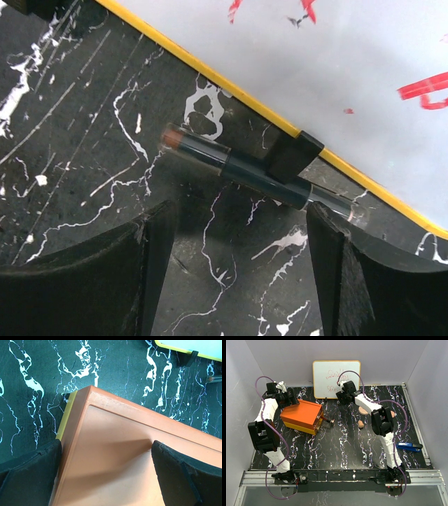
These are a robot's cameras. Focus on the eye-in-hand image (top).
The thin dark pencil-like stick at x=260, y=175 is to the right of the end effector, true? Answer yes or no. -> Yes.
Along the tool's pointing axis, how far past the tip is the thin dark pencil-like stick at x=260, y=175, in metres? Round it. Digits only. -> 0.02
